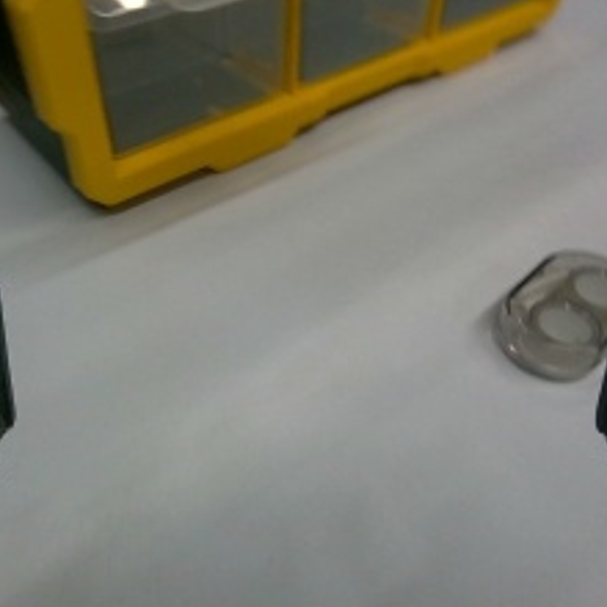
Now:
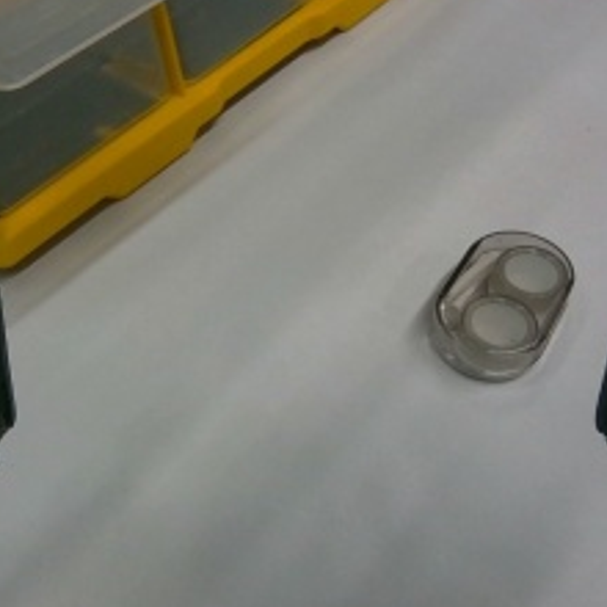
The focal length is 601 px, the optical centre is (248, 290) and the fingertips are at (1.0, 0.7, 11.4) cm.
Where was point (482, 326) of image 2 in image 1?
[549, 327]
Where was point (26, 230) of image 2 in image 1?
[135, 175]
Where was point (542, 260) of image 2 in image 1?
out of view
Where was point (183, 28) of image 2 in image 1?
[308, 40]
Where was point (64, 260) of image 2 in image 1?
[159, 212]
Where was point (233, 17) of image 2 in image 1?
[350, 39]
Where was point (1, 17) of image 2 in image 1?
out of view
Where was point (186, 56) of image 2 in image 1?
[305, 62]
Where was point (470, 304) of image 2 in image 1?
[538, 306]
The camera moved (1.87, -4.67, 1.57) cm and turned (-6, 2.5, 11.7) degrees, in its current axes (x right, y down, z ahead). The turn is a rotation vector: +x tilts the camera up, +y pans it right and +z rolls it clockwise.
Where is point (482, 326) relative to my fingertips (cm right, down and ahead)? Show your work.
In image 1: (549, 327)
Lens distortion: small
Without the rotation = (549, 327) rotated by (6, -2.5, -11.7) degrees = (513, 206)
Parallax in y = 206 - 326 = -120 px
Pixels from centre = 206 - 290 = -84 px
Depth = (focal length * move down - pixels from centre * move ahead) / parallax = (601 * (-4.67) - (-84) * 1.57) / (-120) = (-2806.67 - (-131.88)) / (-120) = -2674.79 / (-120) = 22.3 cm
Right of the camera = (x - centre x) * depth / focal length = (482 - 248) * 22.3 / 601 = 8.7 cm
Down from the camera = (y - centre y) * depth / focal length = (326 - 290) * 22.3 / 601 = 1.3 cm
Offset = (right, down, depth) - fingertips = (8.7, 1.3, 22.3) - (1.0, 0.7, 11.4) = (7.7, 0.6, 10.9) cm
Between the fingers? no
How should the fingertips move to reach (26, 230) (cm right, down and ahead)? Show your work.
In image 1: (135, 175)
Lens distortion: small
Without the rotation = (135, 175) rotated by (6, -2.5, -11.7) degrees = (76, 136)
Parallax in y = 136 - 230 = -94 px
Pixels from centre = 136 - 290 = -154 px
Depth = (focal length * move down - pixels from centre * move ahead) / parallax = (601 * (-4.67) - (-154) * 1.57) / (-94) = (-2806.67 - (-241.78)) / (-94) = -2564.89 / (-94) = 27.3 cm
Right of the camera = (x - centre x) * depth / focal length = (26 - 248) * 27.3 / 601 = -10.1 cm
Down from the camera = (y - centre y) * depth / focal length = (230 - 290) * 27.3 / 601 = -2.7 cm
Offset = (right, down, depth) - fingertips = (-10.1, -2.7, 27.3) - (1.0, 0.7, 11.4) = (-11.1, -3.4, 15.9) cm
Between the fingers? no
